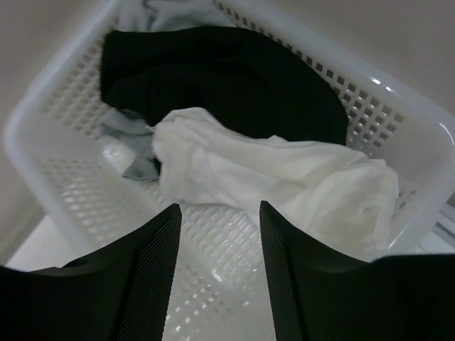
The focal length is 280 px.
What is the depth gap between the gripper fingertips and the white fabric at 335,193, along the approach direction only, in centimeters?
4.6 centimeters.
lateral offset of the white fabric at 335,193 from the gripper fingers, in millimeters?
Right by 89 millimeters.
